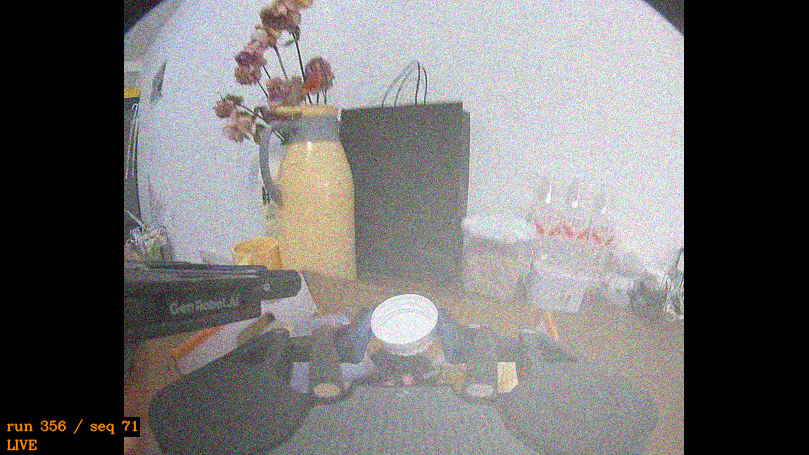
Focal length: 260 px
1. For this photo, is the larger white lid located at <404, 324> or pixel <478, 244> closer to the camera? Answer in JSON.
{"estimate": "larger white lid located at <404, 324>"}
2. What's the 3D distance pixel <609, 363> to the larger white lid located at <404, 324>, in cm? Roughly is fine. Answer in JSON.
{"estimate_cm": 33}
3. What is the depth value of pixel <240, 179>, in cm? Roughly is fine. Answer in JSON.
{"estimate_cm": 76}
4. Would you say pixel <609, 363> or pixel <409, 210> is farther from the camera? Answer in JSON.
{"estimate": "pixel <409, 210>"}
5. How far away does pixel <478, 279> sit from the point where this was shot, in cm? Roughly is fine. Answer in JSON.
{"estimate_cm": 43}
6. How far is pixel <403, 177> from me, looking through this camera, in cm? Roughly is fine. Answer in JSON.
{"estimate_cm": 45}
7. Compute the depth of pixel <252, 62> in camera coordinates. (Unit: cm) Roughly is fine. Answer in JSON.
{"estimate_cm": 33}
